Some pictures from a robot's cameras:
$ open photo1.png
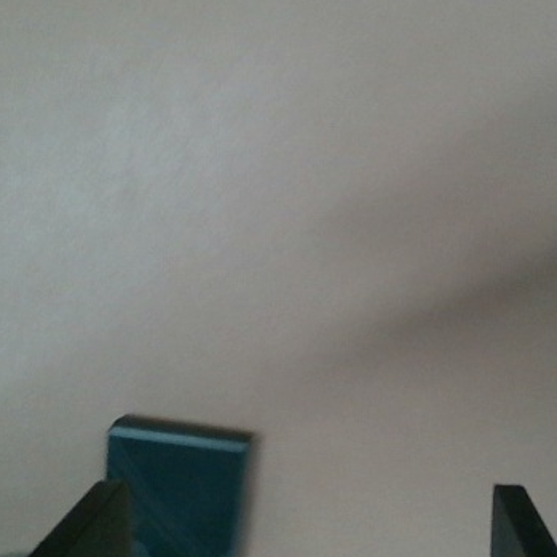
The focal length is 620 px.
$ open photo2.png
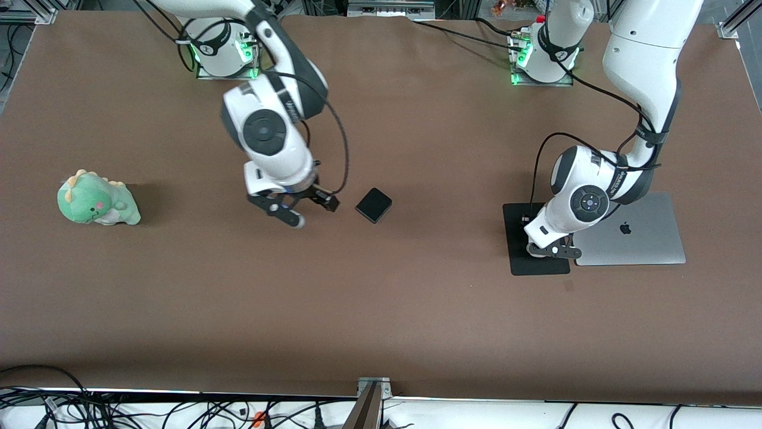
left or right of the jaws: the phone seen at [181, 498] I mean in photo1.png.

Left.

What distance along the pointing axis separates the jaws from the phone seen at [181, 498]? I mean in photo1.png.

Approx. 15.5 cm.

